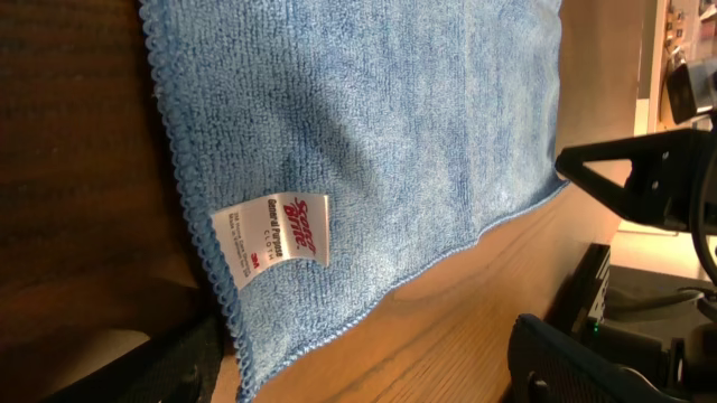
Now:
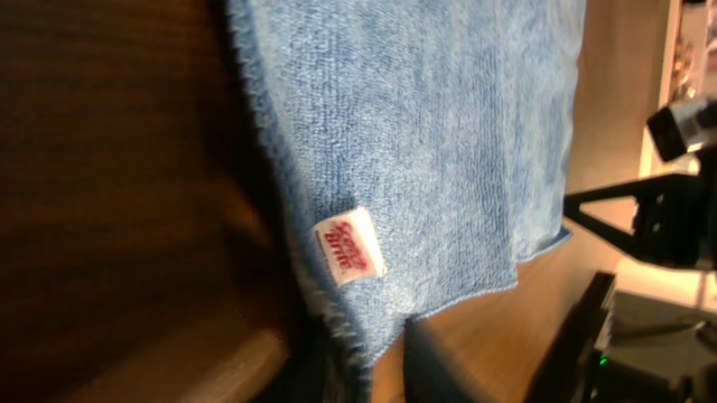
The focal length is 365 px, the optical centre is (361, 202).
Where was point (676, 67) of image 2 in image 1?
[667, 38]
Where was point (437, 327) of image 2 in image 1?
[420, 293]
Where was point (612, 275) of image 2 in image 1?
[606, 247]
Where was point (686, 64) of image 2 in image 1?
[677, 33]
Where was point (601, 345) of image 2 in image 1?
[595, 314]
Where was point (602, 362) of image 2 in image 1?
[596, 329]
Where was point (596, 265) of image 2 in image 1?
[589, 238]
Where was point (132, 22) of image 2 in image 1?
out of view
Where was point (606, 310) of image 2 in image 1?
[600, 281]
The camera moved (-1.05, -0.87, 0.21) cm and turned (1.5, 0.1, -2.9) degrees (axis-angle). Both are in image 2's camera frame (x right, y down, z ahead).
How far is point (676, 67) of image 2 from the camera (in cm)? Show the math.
In image 1: (667, 38)
Lens distortion: small
Without the rotation = (667, 38) rotated by (-1.5, -0.1, 2.9) degrees = (670, 65)
Parallax in x = 670 - 676 = -6 px, too small to triangulate
Estimated depth ~ 92.2 cm
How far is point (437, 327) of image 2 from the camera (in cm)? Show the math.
In image 1: (420, 293)
Lens distortion: small
Without the rotation = (420, 293) rotated by (-1.5, -0.1, 2.9) degrees = (415, 306)
Parallax in x = 415 - 437 = -22 px
Pixels from centre = 415 - 361 = 54 px
Depth = (focal length * move right - pixels from centre * move ahead) / parallax = (365 * (-1.05) - 54 * 0.21) / (-22) = (-383.25 - 11.34) / (-22) = -394.59 / (-22) = 17.9 cm
